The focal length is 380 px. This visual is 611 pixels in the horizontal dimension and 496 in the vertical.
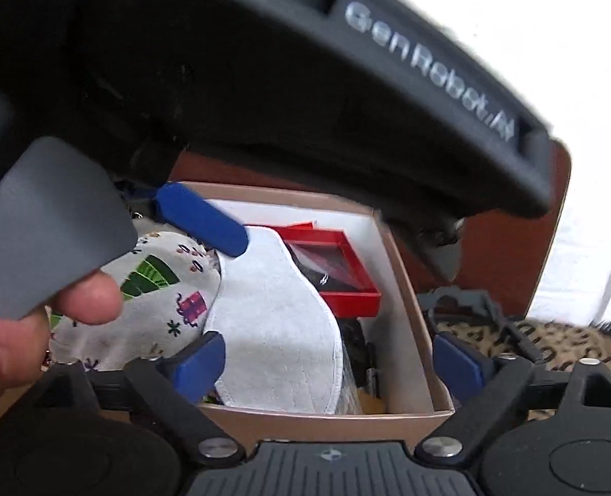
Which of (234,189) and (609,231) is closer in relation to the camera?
(234,189)

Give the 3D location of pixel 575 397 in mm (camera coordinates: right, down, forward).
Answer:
(57, 33, 62)

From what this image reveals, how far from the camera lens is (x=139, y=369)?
0.084 metres

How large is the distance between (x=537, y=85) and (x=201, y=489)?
52.1 centimetres

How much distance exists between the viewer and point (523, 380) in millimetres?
75

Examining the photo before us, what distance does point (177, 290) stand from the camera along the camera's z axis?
0.200 meters

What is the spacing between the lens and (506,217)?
405 mm

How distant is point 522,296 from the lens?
0.441 meters

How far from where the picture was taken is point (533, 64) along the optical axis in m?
0.378

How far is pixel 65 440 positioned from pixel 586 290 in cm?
67.8

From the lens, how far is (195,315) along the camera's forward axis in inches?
7.74

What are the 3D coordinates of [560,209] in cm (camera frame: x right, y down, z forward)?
(31.7, -4.8, 39.8)

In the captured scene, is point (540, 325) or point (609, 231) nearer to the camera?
point (540, 325)

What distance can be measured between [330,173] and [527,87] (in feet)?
1.455

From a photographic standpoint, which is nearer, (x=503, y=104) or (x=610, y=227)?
(x=503, y=104)

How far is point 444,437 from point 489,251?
411 millimetres

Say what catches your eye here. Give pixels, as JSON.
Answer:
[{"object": "box", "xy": [320, 419]}]

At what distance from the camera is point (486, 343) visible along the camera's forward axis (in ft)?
1.220
